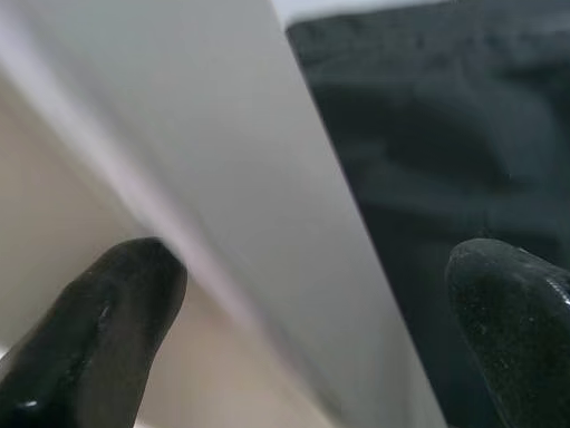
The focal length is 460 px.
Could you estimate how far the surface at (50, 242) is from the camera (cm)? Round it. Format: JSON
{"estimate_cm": 8}
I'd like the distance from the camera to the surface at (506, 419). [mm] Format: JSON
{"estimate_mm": 81}
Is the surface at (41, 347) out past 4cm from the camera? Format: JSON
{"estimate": true}
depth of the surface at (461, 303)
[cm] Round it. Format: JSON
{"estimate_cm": 10}
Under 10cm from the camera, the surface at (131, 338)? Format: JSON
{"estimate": true}
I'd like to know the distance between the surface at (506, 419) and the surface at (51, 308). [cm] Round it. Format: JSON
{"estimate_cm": 8}
